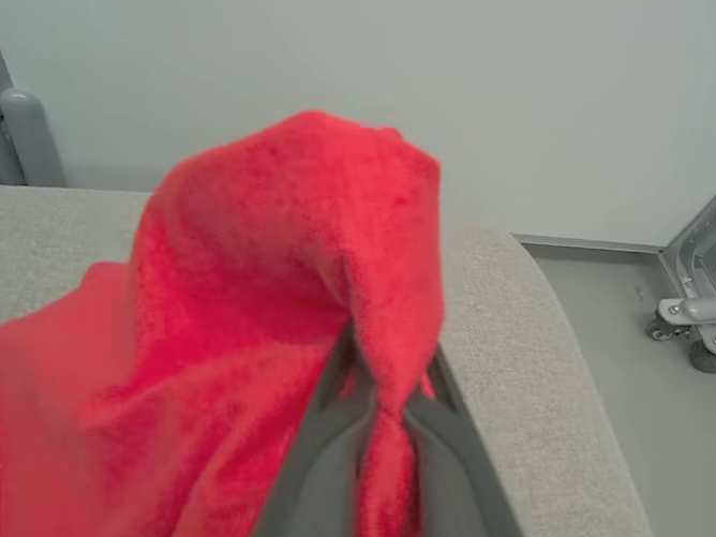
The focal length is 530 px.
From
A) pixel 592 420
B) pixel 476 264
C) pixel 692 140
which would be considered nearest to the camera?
pixel 592 420

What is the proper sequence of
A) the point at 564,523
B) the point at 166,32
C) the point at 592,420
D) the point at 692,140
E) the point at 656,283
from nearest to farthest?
the point at 564,523 → the point at 592,420 → the point at 166,32 → the point at 692,140 → the point at 656,283

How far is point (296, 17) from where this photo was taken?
0.55 metres

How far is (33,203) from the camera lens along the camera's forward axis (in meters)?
0.35

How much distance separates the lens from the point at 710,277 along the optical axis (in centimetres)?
82.8

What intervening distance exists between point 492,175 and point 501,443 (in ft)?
1.68

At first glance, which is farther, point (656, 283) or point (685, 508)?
point (656, 283)

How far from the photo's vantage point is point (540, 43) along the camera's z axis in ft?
1.97

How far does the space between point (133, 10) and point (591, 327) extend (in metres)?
0.70

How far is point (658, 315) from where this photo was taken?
761mm

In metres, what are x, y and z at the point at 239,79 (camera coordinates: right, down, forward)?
(-0.128, -0.206, 0.599)

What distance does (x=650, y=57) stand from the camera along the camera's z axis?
625 millimetres

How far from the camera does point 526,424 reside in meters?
0.30

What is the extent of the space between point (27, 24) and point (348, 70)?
317mm

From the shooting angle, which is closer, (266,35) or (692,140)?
(266,35)

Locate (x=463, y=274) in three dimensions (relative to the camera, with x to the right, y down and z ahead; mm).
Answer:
(75, 4, 372)

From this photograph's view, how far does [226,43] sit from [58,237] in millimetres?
324

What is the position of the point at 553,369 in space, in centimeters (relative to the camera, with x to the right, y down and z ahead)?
(12.9, 6.6, 33.7)

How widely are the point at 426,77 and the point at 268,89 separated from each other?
180 millimetres

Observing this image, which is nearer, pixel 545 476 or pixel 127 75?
pixel 545 476

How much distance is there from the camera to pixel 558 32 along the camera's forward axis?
0.59 m

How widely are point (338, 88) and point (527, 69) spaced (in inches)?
8.81

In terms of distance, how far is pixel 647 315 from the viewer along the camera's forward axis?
80.0 cm
